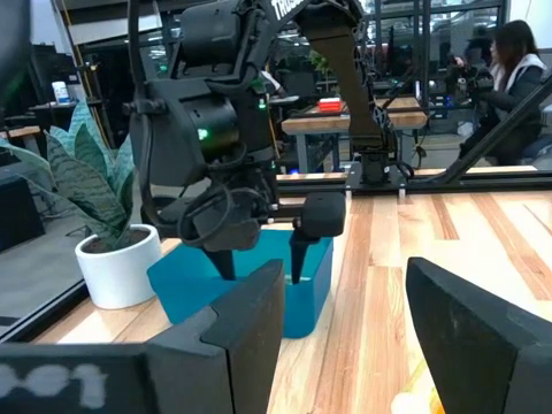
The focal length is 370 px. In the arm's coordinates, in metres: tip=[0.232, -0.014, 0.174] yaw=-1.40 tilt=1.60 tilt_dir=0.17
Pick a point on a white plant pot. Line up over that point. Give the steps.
White plant pot: at (117, 267)
Going straight down, the gripper lands: below the picture
Gap right in the picture ≈ -0.254 m
Gap up in the picture ≈ 0.293 m
Picture right, in the arm's axes = (cos(yaw), sin(yaw)) = (cos(-1.40), sin(-1.40)) = (0.170, -0.985)
Picture up, in the arm's axes = (-sin(yaw), cos(yaw)) = (0.985, 0.170)
Move = gap right · picture right + gap up · picture up = -0.254 · (0.170, -0.985) + 0.293 · (0.985, 0.170) = (0.245, 0.300) m
New position = tip + move = (0.232, -0.014) + (0.245, 0.300) = (0.477, 0.286) m
Length of the move = √(0.245² + 0.300²) = 0.387 m
Already lined up (within 0.02 m)? 0.387 ≥ 0.02, so no
